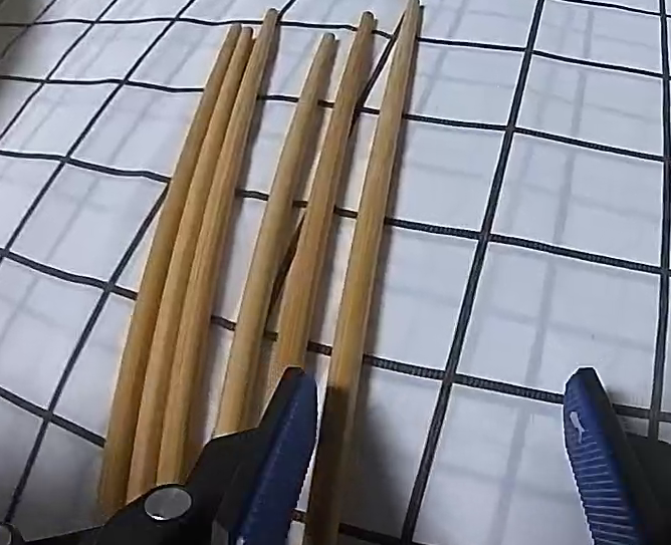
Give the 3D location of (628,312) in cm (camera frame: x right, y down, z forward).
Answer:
(6.8, 1.0, 13.3)

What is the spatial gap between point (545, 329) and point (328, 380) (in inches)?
1.98

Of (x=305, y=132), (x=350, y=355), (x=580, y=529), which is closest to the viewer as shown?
(x=580, y=529)

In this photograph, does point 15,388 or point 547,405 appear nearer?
point 547,405

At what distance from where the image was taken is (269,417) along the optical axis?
0.105 metres

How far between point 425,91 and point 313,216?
0.058 metres

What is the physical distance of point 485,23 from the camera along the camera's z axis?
0.198 m

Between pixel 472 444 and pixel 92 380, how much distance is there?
0.307 ft

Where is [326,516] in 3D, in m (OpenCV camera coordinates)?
(-0.003, 0.049, 0.119)

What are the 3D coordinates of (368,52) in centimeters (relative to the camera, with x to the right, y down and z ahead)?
(0.9, -7.3, 19.7)

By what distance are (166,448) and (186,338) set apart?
0.088 ft

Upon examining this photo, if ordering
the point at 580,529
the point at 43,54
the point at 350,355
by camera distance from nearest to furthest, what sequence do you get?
the point at 580,529
the point at 350,355
the point at 43,54

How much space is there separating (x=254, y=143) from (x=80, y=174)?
0.200ft

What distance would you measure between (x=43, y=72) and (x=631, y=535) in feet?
0.847

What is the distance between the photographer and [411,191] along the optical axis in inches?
6.39

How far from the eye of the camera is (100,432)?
5.49 inches

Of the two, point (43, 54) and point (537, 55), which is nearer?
point (537, 55)

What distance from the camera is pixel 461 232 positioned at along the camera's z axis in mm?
153

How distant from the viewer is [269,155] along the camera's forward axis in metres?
0.178

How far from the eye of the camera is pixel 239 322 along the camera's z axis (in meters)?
0.145

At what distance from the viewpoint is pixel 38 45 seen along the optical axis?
245mm

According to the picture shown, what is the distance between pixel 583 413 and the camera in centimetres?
10.2

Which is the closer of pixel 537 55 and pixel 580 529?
pixel 580 529
